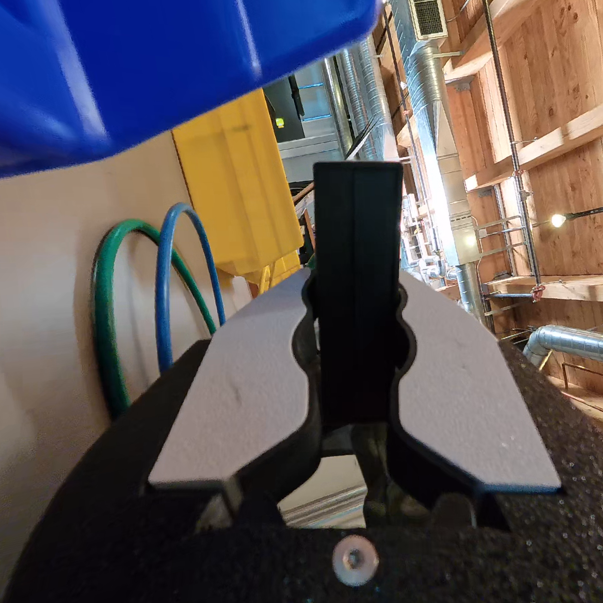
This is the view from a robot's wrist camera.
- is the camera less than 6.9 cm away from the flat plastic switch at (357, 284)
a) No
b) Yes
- a
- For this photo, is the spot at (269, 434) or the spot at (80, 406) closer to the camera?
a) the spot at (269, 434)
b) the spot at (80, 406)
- a
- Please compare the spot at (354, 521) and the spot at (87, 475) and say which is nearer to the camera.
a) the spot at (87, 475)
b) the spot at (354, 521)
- a
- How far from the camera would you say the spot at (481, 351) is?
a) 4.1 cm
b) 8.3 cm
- b
